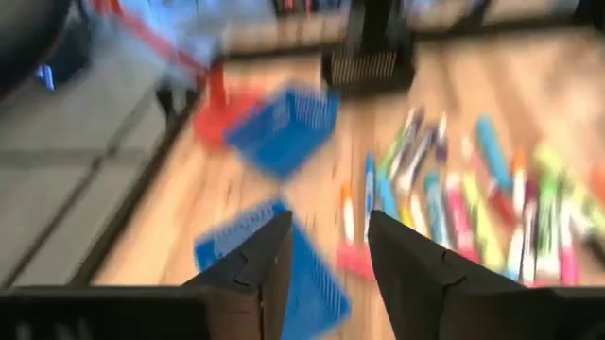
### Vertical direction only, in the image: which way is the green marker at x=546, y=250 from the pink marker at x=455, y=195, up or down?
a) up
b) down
b

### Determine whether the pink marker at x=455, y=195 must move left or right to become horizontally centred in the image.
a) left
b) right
a

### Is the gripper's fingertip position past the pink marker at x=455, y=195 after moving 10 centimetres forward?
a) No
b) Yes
a

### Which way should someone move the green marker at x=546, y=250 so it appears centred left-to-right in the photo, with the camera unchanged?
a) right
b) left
b

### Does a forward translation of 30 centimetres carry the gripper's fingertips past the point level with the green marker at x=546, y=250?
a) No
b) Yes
b

